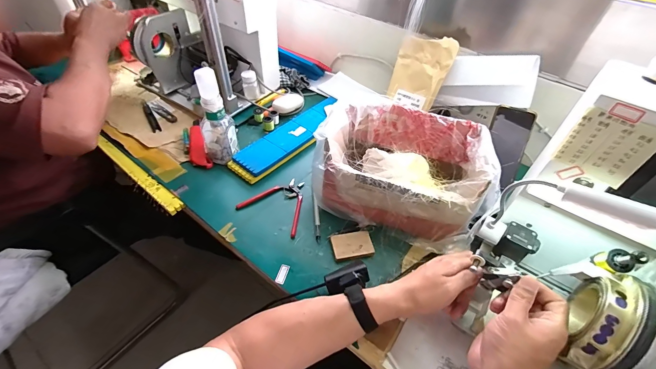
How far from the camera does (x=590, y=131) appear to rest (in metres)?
0.336

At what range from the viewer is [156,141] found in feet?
2.350

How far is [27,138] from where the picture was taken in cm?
51.0

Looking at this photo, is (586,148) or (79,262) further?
(79,262)

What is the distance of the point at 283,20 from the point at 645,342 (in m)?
0.987

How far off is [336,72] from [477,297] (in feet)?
2.443

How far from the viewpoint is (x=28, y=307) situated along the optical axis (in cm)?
61.2

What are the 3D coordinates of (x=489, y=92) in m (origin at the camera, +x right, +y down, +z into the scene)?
(0.363, -0.207, 0.692)

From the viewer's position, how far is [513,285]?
38.2 centimetres

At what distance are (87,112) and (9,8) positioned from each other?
0.390 metres

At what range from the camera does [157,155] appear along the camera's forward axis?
2.253 feet

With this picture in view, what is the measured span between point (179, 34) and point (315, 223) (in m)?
0.601

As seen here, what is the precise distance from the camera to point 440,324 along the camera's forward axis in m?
0.476

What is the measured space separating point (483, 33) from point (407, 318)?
107.7 centimetres

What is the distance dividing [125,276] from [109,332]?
0.182 m

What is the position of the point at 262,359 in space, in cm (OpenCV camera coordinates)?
(-8.6, 23.2, 41.0)

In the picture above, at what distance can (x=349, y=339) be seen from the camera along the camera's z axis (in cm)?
44.2

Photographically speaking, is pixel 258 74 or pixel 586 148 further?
pixel 258 74

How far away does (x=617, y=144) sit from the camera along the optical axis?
330mm

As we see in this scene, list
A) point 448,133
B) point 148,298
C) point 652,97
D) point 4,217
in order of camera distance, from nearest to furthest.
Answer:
1. point 652,97
2. point 448,133
3. point 4,217
4. point 148,298

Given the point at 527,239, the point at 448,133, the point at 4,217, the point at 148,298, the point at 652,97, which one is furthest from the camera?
the point at 148,298

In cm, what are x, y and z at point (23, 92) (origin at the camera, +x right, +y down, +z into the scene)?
(-48.1, -14.5, 49.6)

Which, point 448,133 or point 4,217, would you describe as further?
point 4,217
